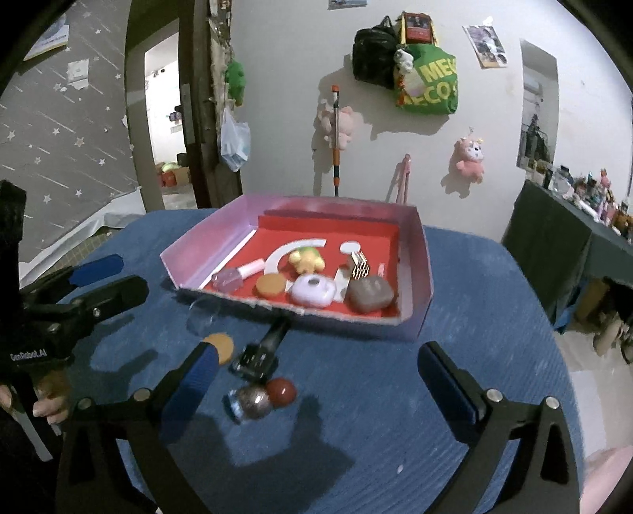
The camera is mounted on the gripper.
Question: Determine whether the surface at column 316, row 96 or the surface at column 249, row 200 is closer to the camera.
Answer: surface at column 249, row 200

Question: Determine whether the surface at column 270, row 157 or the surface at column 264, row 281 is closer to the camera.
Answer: surface at column 264, row 281

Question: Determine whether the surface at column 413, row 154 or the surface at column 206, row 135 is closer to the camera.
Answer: surface at column 206, row 135

